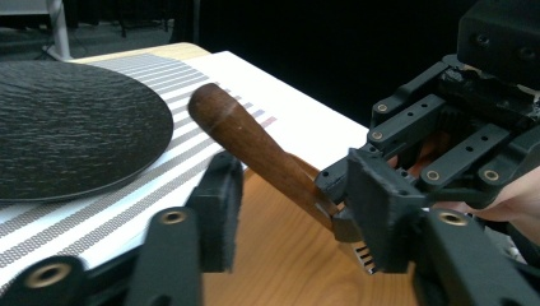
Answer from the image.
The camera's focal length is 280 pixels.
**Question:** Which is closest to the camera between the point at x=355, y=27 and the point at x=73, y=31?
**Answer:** the point at x=355, y=27

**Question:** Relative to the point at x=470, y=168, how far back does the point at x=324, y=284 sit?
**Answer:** 0.101 m

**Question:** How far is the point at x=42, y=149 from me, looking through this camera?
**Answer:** 0.245 m

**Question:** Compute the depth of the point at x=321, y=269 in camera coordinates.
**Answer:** 0.245 m

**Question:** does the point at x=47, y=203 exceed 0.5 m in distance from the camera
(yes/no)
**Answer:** no

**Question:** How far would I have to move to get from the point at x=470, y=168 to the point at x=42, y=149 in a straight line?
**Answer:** 0.321 m

